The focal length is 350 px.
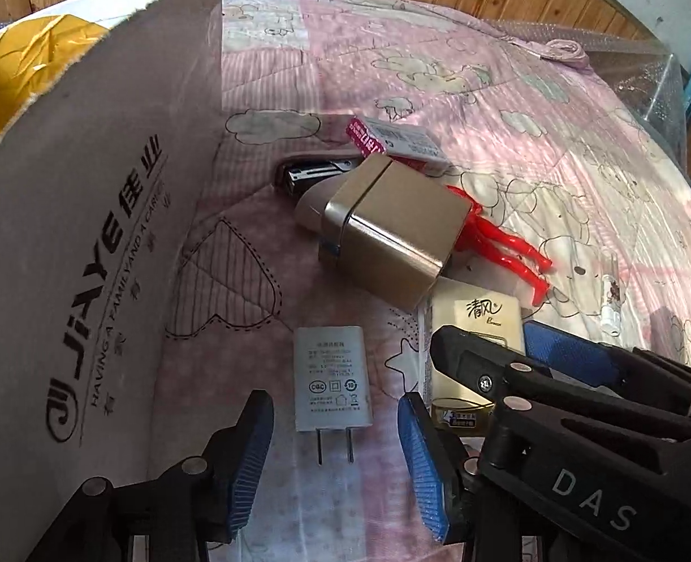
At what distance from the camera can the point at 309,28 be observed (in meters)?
0.340

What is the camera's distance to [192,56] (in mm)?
122

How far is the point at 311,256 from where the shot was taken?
0.595ft

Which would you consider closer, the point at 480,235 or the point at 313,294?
the point at 313,294

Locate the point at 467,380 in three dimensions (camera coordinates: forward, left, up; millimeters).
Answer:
(113, -43, -34)

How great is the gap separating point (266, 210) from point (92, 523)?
17.2 centimetres

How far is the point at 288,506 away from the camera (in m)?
0.121

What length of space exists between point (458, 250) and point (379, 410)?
0.349 feet

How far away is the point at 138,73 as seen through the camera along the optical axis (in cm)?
8.2

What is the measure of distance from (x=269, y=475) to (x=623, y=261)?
0.326 metres

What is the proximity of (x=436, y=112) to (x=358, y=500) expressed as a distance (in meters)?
0.296

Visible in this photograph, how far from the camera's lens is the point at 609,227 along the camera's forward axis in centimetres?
26.3

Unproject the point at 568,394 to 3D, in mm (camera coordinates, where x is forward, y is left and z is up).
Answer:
(76, -60, -29)

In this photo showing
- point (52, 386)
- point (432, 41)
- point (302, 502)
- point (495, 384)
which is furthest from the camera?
point (432, 41)

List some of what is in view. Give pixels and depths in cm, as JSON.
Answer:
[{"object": "grey plug-in charger", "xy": [332, 379], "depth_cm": 13.5}, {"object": "cardboard box", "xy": [52, 266], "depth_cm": 6.0}, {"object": "black stapler", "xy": [312, 172], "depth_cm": 18.8}, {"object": "gold box", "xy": [392, 232], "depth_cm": 13.3}]

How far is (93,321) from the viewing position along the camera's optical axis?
3.17 inches

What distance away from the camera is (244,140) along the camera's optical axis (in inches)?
8.59

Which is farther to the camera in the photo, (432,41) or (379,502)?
(432,41)
